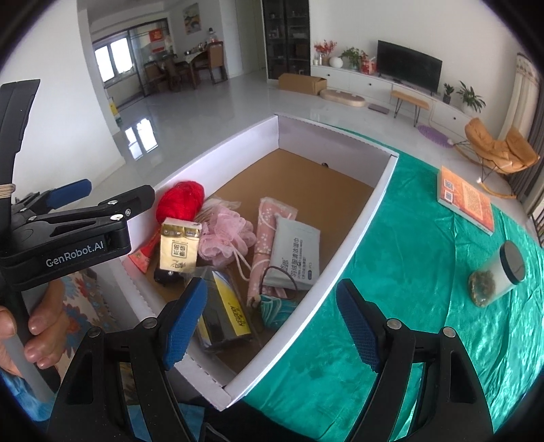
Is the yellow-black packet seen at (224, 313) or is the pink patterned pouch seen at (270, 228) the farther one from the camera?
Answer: the pink patterned pouch
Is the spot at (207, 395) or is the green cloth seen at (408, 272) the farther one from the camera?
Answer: the green cloth seen at (408, 272)
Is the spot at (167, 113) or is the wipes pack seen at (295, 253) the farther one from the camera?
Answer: the spot at (167, 113)
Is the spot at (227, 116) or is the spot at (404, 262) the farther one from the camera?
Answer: the spot at (227, 116)
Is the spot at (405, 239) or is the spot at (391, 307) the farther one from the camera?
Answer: the spot at (405, 239)
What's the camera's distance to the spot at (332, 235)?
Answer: approx. 13.5 inches
